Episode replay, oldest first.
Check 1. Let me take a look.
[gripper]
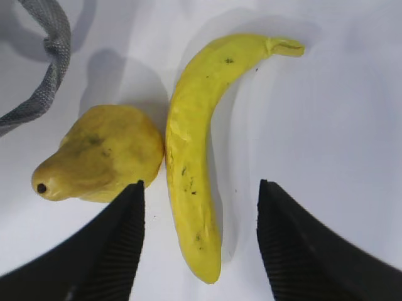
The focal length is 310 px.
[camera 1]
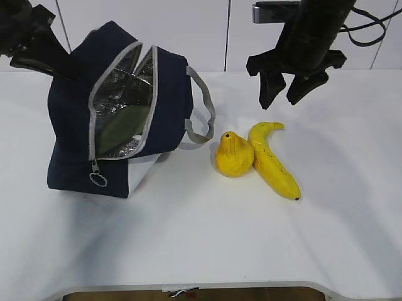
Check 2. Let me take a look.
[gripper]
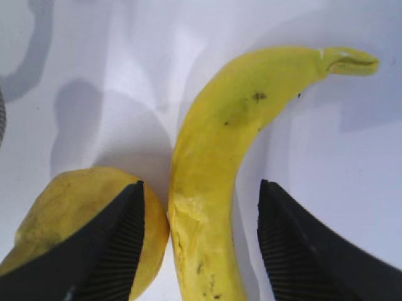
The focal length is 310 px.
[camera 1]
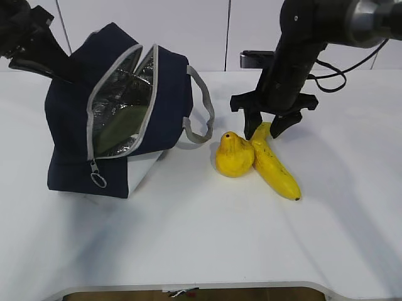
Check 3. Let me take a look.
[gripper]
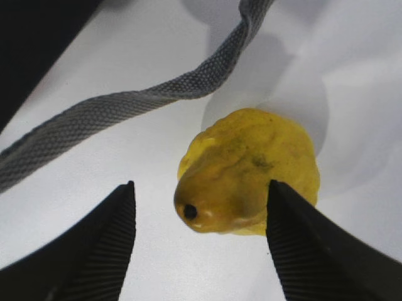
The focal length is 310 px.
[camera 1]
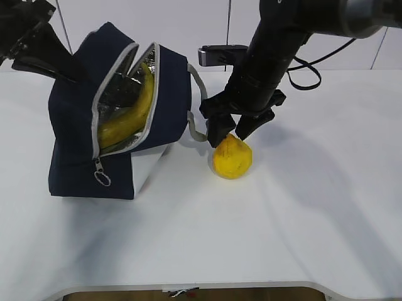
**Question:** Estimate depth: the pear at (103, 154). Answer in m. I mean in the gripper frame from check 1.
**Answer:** 0.198

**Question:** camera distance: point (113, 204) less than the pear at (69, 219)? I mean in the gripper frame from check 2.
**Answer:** Yes.

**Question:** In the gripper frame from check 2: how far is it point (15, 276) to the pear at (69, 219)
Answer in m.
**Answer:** 0.063

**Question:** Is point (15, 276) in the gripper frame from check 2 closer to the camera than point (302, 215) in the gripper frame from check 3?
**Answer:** Yes.

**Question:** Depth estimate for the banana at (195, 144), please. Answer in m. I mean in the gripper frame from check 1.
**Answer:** 0.223

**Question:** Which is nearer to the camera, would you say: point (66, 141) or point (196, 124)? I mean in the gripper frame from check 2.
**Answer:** point (196, 124)

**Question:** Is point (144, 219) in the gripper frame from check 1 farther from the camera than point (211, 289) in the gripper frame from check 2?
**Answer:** No.

